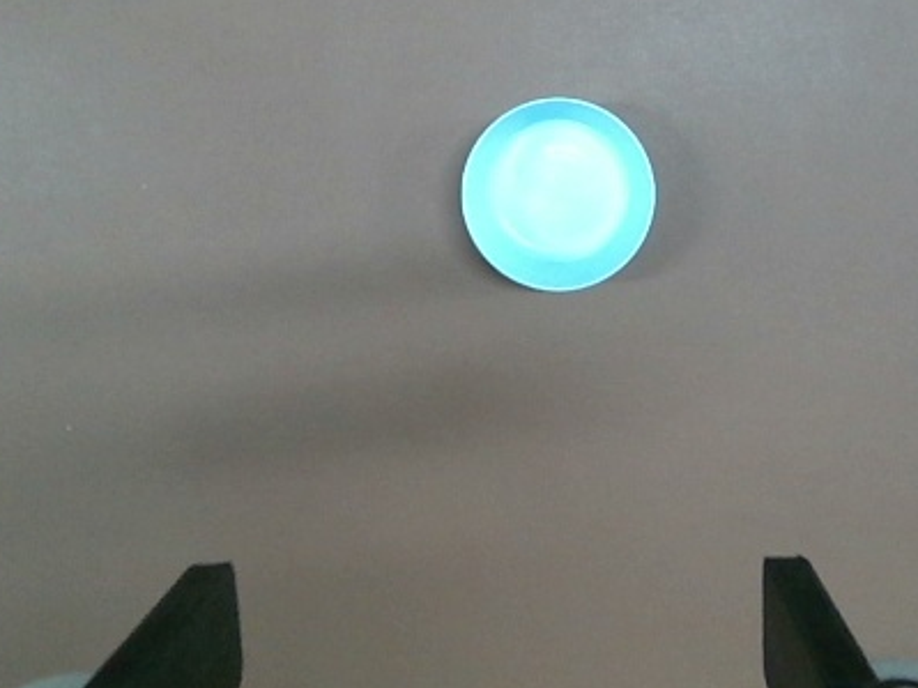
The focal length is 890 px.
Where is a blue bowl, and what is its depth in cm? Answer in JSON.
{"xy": [560, 192], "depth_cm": 59.1}
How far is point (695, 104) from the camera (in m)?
0.58
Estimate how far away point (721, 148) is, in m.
0.59
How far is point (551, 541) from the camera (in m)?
0.63
